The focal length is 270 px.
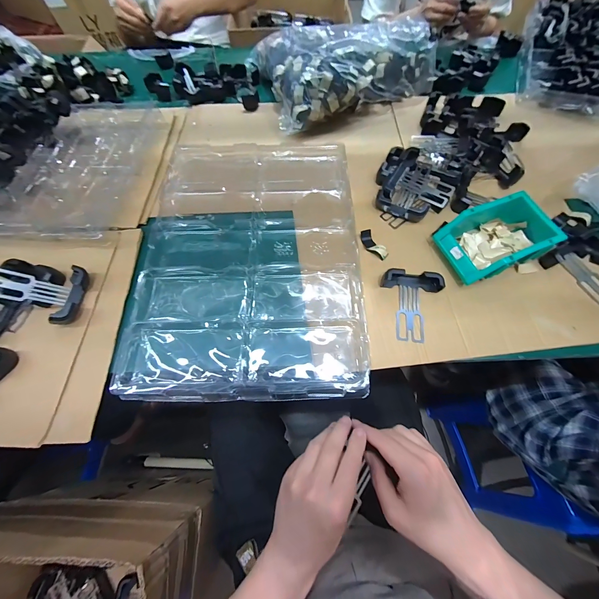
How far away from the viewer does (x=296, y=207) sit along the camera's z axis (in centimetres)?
53.3

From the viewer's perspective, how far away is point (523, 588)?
9.77 inches

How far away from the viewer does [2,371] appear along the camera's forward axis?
1.291 feet

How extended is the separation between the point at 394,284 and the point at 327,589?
1.432ft

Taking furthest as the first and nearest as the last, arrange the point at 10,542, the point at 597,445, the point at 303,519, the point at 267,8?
the point at 267,8
the point at 597,445
the point at 10,542
the point at 303,519

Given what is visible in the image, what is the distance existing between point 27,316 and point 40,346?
0.07 meters

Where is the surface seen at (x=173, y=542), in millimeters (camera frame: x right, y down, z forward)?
(-176, 341, 372)

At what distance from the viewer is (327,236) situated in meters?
0.50

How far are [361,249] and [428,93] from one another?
502mm

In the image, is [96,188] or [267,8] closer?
[96,188]

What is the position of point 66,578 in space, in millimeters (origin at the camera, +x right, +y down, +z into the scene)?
(-484, 579, 551)

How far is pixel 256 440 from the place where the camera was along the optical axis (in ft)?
1.85

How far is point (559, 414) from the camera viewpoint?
21.50 inches

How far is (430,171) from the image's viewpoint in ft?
1.71

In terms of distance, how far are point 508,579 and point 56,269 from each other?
722 mm

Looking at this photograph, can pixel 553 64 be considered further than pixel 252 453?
Yes

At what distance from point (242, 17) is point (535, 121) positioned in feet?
3.77

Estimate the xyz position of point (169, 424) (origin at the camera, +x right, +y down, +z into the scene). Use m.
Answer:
(-0.491, 0.472, 1.005)

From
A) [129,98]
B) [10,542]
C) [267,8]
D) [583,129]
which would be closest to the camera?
[10,542]

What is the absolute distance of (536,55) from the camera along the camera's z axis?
0.69 metres

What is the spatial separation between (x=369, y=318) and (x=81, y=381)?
0.46 meters

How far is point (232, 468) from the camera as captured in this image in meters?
0.50

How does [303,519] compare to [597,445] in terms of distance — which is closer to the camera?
[303,519]
